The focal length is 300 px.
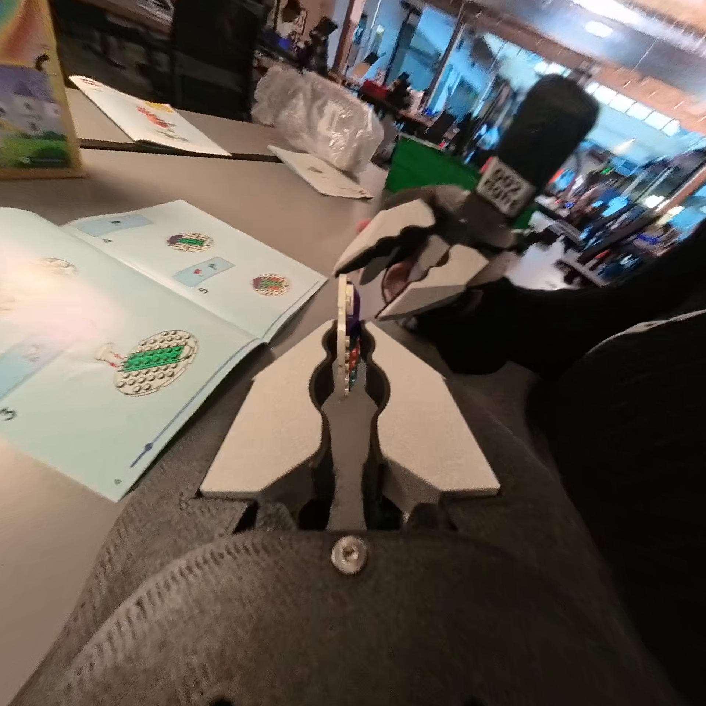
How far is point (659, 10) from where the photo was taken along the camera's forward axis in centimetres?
343.8

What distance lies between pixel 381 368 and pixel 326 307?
0.19 meters

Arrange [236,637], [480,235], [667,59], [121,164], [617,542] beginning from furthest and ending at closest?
[667,59], [121,164], [480,235], [617,542], [236,637]

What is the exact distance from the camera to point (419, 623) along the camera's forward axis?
43 millimetres

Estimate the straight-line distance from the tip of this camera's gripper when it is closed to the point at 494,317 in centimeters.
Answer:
21.4

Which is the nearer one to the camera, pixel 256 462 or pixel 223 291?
pixel 256 462

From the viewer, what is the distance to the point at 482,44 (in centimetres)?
484.9

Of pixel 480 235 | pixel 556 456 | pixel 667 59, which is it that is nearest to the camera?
pixel 480 235

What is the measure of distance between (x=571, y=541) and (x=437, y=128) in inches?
199.22

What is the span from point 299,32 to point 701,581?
6045mm

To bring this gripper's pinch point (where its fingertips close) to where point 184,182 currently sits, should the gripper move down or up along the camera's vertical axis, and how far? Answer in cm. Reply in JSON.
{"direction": "up", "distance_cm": 17.9}

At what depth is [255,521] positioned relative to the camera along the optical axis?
2.39 inches

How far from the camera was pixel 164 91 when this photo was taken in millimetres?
1644

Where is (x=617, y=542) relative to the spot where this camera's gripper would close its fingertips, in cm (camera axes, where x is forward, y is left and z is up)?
(0.6, -14.1, -11.6)

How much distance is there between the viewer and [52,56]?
0.697 ft

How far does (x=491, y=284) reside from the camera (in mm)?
201

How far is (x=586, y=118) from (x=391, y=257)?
13.3 centimetres

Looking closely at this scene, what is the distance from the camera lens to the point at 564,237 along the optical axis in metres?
2.02

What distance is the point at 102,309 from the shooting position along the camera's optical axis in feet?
0.54

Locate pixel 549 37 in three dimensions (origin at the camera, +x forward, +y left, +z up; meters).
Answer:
(4.294, -2.855, 4.571)

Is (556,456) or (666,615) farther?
(556,456)

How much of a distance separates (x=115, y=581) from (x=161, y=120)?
586 mm

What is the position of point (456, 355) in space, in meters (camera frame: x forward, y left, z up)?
(0.296, -0.103, -0.002)

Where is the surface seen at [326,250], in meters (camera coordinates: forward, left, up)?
(0.357, 0.032, 0.123)

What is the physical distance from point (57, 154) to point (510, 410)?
44.8cm

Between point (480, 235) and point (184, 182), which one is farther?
point (184, 182)

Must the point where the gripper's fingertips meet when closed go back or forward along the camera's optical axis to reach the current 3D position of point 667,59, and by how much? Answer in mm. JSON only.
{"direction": "forward", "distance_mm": 3664}
